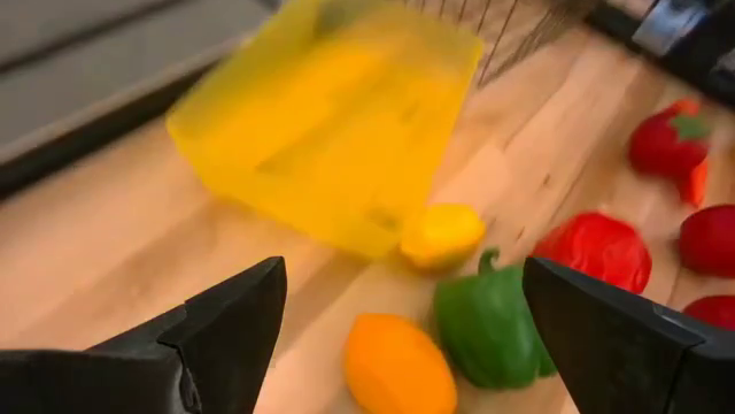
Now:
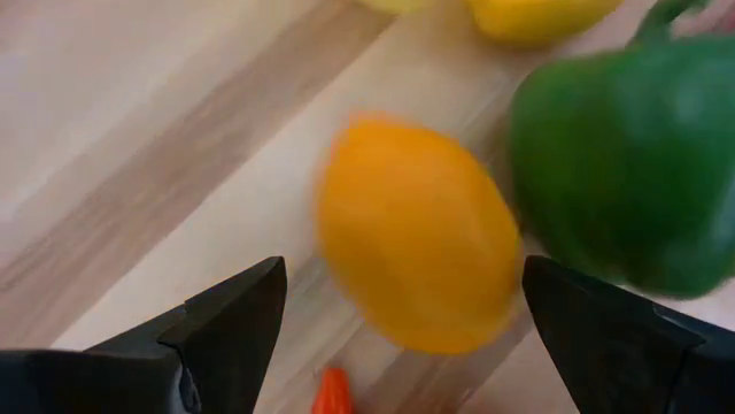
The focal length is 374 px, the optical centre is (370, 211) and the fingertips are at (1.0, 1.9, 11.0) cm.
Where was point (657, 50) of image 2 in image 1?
[482, 277]
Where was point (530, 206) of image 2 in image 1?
[448, 345]
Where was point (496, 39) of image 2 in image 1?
[422, 269]
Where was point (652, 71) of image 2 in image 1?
[483, 286]
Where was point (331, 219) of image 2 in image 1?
[350, 363]
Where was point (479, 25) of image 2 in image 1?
[414, 264]
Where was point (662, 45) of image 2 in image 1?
[487, 273]
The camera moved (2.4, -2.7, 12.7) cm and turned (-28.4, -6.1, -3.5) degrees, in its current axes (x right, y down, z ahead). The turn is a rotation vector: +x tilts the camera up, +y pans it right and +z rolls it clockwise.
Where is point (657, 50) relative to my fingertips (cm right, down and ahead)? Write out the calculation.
Match in image 1: (482, 277)
Lens distortion: small
Without the rotation = (482, 277) rotated by (28.4, 6.1, 3.5) degrees = (534, 94)
Disparity in x = 534 - 657 = -123 px
Pixels from centre = 534 - 370 = 164 px
Depth = (focal length * move right - pixels from centre * move ahead) / disparity = (374 * 2.4 - 164 * 12.7) / (-123) = (897.6 - 2082.8) / (-123) = -1185.2 / (-123) = 9.6 cm
Right of the camera ~ 7.5 cm
Down from the camera ~ -4.2 cm
Offset = (right, down, depth) - fingertips = (7.5, -4.2, 9.6) - (1.0, 1.9, 11.0) = (6.5, -6.1, -1.4) cm
Between the fingers? no
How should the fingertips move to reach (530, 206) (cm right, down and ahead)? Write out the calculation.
Match in image 1: (448, 345)
Lens distortion: small
Without the rotation = (448, 345) rotated by (28.4, 6.1, 3.5) degrees = (484, 160)
Disparity in x = 484 - 530 = -46 px
Pixels from centre = 484 - 370 = 114 px
Depth = (focal length * move right - pixels from centre * move ahead) / disparity = (374 * 2.4 - 114 * 12.7) / (-46) = (897.6 - 1447.8) / (-46) = -550.2 / (-46) = 12.0 cm
Right of the camera = (x - centre x) * depth / focal length = (530 - 370) * 12.0 / 374 = 5.1 cm
Down from the camera = (y - centre y) * depth / focal length = (206 - 211) * 12.0 / 374 = -0.2 cm
Offset = (right, down, depth) - fingertips = (5.1, -0.2, 12.0) - (1.0, 1.9, 11.0) = (4.1, -2.1, 1.0) cm
Between the fingers? no
